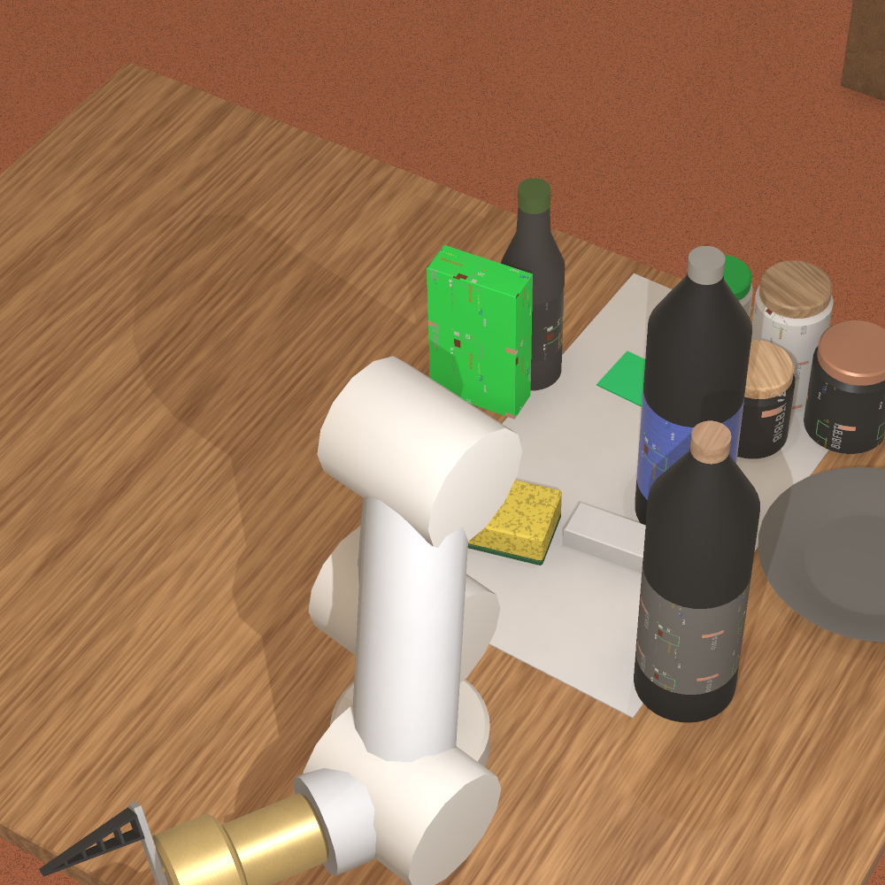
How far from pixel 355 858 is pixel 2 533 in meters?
0.585

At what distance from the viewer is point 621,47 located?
395.5 centimetres

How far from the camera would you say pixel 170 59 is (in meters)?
3.952

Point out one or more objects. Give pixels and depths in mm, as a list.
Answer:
- jar (848, 388): 1995 mm
- box (480, 330): 2033 mm

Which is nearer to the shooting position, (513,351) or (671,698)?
(671,698)

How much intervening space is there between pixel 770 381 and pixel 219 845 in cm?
71.8

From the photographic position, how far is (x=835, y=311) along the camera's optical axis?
3483 mm

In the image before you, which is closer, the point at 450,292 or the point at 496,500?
the point at 496,500

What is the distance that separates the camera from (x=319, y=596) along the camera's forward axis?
66.61 inches

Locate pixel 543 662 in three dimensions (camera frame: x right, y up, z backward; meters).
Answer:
(0.088, -0.191, -1.902)

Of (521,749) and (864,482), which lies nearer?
(521,749)

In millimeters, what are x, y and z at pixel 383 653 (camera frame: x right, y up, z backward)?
(-43, -153, -1586)

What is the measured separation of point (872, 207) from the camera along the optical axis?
3.649 m

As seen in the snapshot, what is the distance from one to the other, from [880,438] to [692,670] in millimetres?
376

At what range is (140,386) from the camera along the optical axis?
7.019ft

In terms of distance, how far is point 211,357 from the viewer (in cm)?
216.4

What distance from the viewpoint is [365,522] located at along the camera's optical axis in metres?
1.593

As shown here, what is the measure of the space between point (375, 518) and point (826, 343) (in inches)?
23.75
